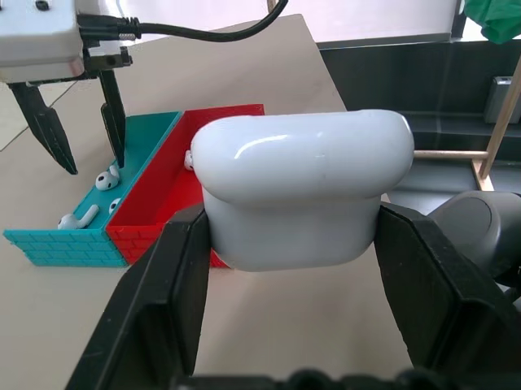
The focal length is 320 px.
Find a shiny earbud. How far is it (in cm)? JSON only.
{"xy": [107, 180], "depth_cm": 25.3}
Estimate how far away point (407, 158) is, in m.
0.073
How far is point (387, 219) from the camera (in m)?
0.088
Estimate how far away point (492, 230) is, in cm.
29.9
